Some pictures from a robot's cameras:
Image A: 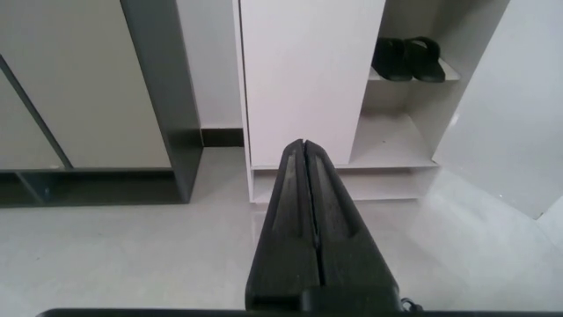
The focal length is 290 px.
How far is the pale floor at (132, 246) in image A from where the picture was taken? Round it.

80 centimetres

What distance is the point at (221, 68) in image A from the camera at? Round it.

93 centimetres

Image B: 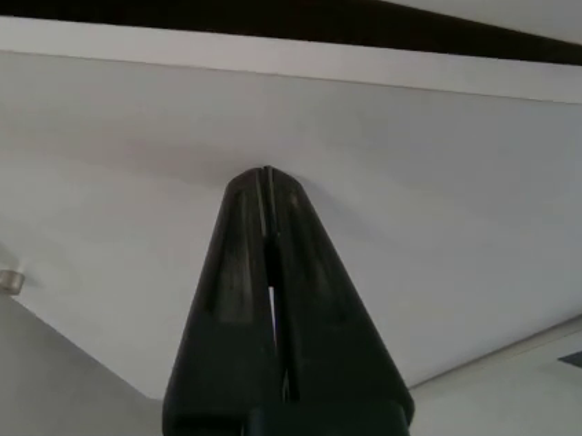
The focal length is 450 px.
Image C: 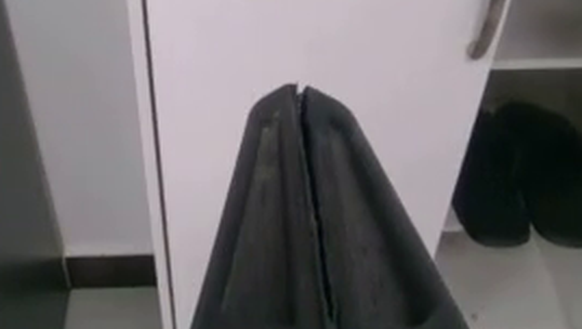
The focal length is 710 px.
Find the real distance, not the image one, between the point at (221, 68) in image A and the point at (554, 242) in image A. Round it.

113 centimetres

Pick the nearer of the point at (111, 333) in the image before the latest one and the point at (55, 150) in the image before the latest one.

the point at (55, 150) in the image before the latest one

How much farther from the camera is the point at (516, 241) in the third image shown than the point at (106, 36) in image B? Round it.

70 centimetres

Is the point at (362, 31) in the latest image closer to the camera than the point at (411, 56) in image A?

yes

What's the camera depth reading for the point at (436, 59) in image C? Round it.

56 centimetres

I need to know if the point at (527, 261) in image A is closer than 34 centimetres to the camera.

no

